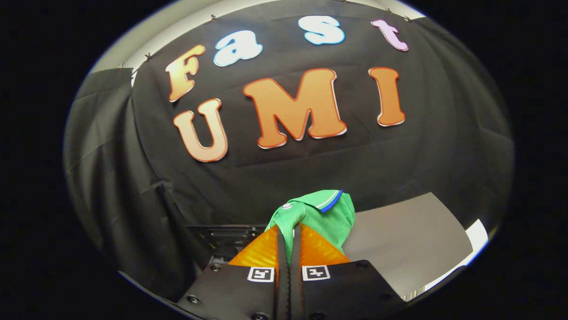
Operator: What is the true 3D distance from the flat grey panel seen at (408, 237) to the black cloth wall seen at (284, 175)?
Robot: 51.6cm.
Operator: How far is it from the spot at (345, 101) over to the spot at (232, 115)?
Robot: 43.7cm.
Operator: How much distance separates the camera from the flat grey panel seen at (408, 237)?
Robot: 19.5cm.
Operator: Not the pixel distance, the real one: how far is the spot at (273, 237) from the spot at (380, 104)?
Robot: 64.7cm.
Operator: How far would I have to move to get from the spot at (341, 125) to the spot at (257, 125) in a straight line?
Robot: 31.7cm.
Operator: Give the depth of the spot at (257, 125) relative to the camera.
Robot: 58.1cm.
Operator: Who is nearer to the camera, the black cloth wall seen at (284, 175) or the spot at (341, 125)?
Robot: The spot at (341, 125).
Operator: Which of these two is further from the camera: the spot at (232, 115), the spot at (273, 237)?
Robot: The spot at (232, 115).
